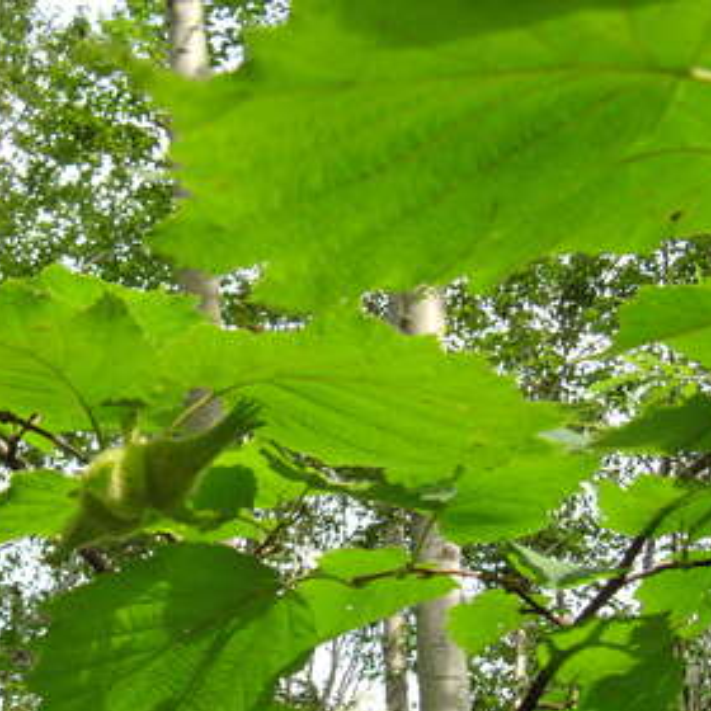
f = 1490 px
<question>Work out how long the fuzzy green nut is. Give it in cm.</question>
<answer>5 cm</answer>
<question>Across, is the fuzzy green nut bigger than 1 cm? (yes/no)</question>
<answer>yes</answer>
